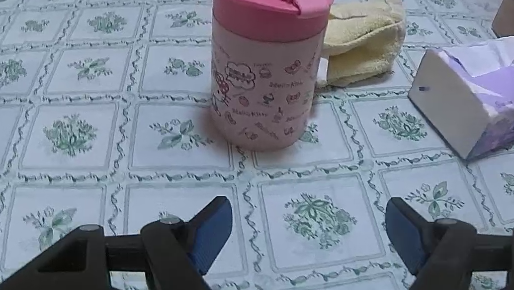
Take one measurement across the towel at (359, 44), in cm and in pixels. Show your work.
Actual size ~ 8.1 cm
Opposite edges: (349, 3), (368, 77)
Size in pixels = sqrt((368 - 349)**2 + (77 - 3)**2) = 76 px
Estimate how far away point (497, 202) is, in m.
0.299
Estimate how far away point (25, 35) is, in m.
0.334
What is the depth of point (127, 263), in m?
0.080
